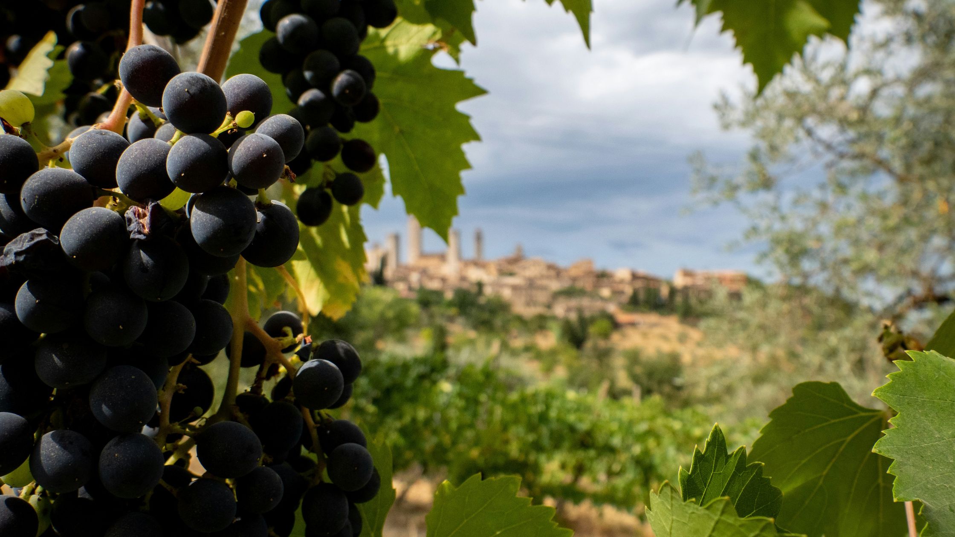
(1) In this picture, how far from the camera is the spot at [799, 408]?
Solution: approximately 209 mm
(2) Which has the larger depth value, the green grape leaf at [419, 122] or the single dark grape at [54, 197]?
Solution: the green grape leaf
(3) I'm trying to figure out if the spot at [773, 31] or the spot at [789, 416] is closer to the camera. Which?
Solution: the spot at [789, 416]
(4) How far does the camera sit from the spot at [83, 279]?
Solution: approximately 153 mm
